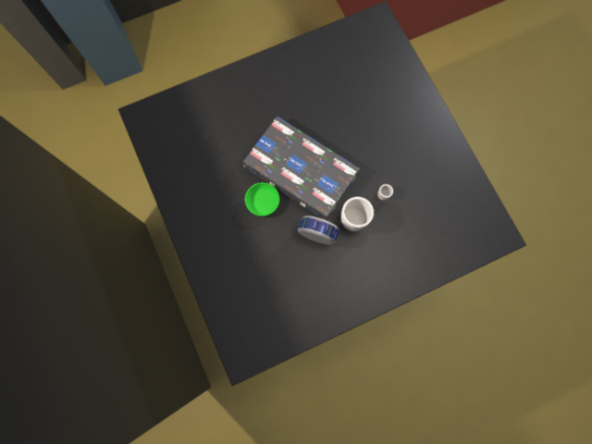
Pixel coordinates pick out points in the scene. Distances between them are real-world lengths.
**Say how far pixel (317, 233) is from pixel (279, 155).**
~20.9 centimetres

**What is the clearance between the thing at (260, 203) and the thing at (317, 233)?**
~6.4 centimetres

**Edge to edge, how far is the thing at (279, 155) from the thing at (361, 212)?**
~1.8 centimetres

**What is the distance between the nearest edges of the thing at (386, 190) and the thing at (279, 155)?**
~6.0 centimetres

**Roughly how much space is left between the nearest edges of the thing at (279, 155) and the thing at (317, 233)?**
~1.8 centimetres

